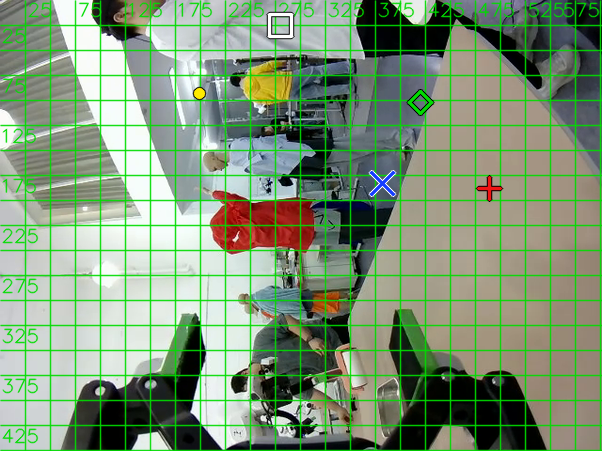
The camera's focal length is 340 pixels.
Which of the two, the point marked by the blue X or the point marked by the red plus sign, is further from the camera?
Looks like the point marked by the blue X.
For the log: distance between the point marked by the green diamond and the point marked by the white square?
About 1.74m apart.
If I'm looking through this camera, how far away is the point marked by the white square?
I'd estimate 0.88m.
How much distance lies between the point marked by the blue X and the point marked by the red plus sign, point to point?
Roughly 3.09m in a straight line.
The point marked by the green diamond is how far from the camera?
Close to 2.30m.
